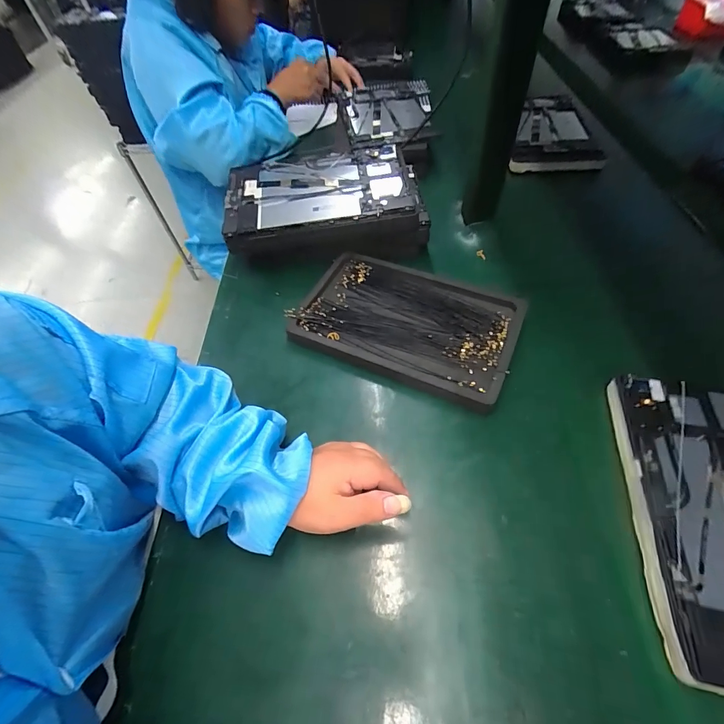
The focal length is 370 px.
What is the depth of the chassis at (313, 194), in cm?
52.6
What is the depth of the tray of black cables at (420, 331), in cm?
44.2
